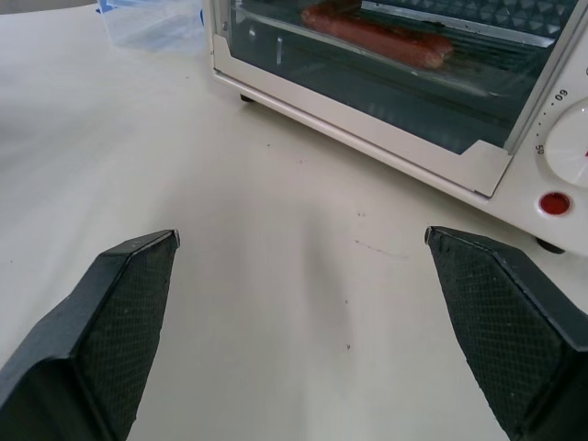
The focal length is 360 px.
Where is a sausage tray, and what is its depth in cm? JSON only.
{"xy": [386, 41], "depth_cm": 23.8}
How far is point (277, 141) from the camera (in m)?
0.307
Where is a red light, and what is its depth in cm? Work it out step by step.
Position in the image: (553, 202)
Opposite edges: (554, 192), (554, 215)
Size in the image = 215 - 192 = 23 px
Physical size ~ 1.3 cm
Distance = focal length * physical size / size in the image = 360 * 1.3 / 23 = 20.3 cm
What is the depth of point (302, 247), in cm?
22.3
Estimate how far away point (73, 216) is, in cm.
23.3
